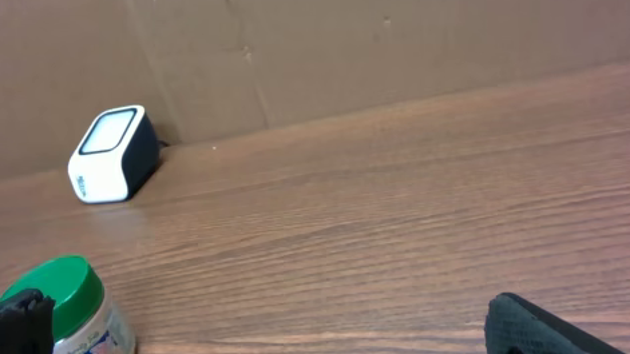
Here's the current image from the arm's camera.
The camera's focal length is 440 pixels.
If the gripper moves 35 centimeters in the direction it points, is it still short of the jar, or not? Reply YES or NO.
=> NO
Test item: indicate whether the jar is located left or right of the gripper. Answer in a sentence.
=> Relative to my fingers, the jar is on my left.
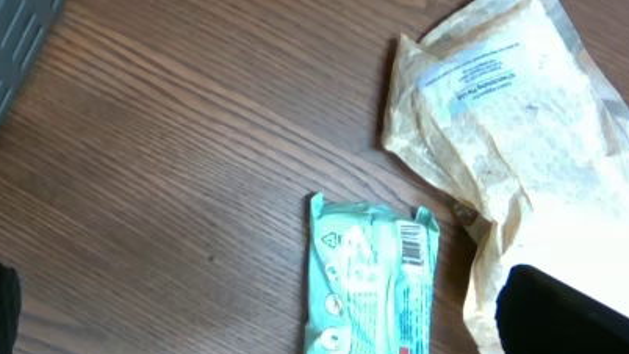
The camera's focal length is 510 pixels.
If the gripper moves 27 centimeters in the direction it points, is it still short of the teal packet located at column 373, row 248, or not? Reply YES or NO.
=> NO
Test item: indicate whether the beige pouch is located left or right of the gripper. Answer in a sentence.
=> Relative to my fingers, the beige pouch is on my right.
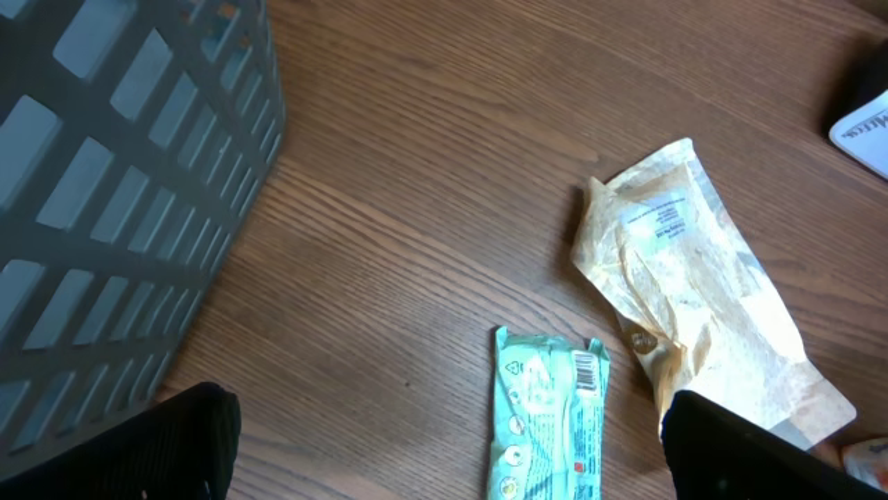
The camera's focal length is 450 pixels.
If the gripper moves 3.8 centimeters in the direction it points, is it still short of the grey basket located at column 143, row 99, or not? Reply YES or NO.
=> YES
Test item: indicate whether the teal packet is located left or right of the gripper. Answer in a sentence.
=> Relative to my fingers, the teal packet is on my right.
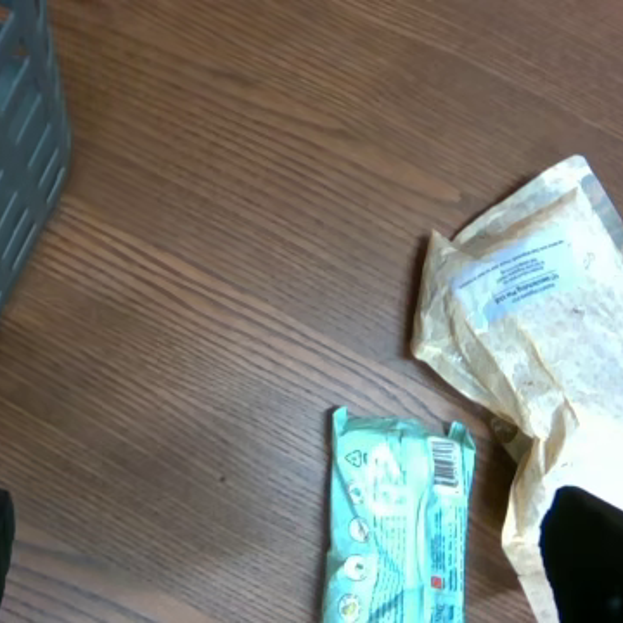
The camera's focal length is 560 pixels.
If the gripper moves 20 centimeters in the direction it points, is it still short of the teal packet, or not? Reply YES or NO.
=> NO
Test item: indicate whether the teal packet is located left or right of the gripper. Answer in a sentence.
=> Relative to my fingers, the teal packet is on my right.
